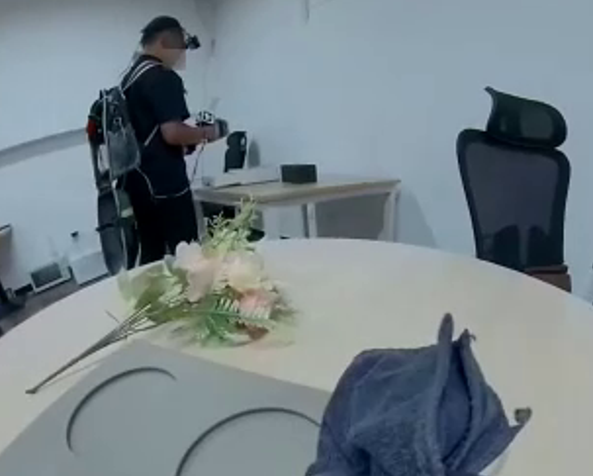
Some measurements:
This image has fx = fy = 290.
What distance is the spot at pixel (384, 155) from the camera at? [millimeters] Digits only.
2071
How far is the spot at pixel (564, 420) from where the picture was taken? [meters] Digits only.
0.130
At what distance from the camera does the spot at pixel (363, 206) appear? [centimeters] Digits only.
230.9
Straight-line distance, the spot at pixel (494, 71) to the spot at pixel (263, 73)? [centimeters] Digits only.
226.0
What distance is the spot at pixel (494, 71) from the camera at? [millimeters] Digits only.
1361
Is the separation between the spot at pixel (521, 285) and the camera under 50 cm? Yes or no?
Yes.
